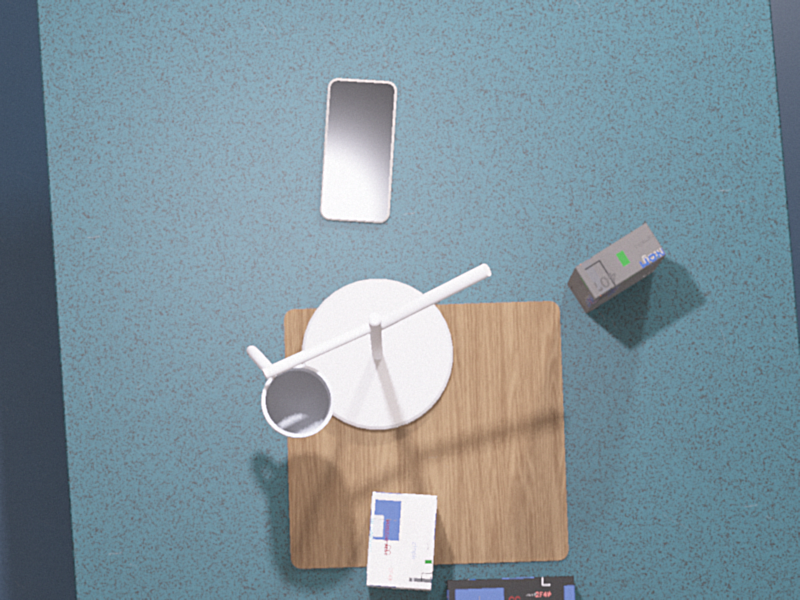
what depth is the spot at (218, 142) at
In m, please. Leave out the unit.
3.7
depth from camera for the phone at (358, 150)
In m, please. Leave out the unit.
3.7
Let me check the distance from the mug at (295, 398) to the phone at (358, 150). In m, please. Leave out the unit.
0.4
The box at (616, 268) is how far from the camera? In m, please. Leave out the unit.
3.5
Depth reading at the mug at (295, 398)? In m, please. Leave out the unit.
3.4
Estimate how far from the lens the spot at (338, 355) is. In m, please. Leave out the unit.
3.6
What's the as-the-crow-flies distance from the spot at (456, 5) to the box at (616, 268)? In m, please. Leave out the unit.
0.4
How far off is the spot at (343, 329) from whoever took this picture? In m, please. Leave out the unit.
3.6
